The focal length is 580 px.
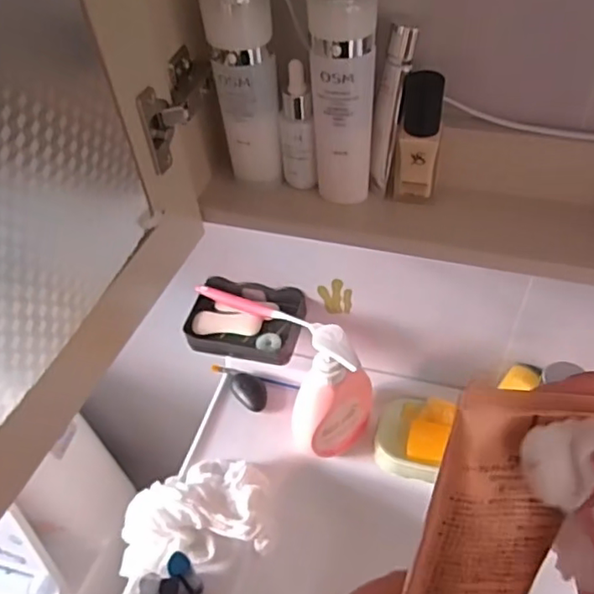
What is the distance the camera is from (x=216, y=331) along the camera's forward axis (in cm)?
70.7

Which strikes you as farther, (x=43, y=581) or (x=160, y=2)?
(x=43, y=581)

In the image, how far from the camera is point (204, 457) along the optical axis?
0.738 metres

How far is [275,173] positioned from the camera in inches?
19.92

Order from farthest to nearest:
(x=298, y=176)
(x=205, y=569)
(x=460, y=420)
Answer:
(x=205, y=569), (x=298, y=176), (x=460, y=420)

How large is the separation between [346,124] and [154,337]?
0.804 meters

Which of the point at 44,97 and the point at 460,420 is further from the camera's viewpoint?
the point at 44,97

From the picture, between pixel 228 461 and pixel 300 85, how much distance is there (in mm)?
471

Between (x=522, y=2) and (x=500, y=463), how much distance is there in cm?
37.2

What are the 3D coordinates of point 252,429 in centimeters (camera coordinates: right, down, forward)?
(-5.8, 17.2, 75.9)

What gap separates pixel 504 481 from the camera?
19.4cm

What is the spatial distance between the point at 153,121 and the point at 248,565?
0.496 metres

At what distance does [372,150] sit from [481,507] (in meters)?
0.339

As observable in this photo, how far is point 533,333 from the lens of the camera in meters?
0.638

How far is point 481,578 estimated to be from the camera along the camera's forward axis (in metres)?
0.203

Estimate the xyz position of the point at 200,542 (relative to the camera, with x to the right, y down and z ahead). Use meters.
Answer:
(-0.108, 0.275, 0.654)

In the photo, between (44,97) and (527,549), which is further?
(44,97)

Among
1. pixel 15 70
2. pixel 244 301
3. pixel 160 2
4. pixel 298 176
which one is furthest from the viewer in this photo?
pixel 244 301

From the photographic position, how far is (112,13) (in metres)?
0.350

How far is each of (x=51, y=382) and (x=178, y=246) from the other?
15.4 centimetres

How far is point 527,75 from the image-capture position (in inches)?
17.52

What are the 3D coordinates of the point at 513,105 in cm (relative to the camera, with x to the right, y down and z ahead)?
(17.1, -15.2, 45.8)

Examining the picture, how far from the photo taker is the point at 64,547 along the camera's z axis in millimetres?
1041
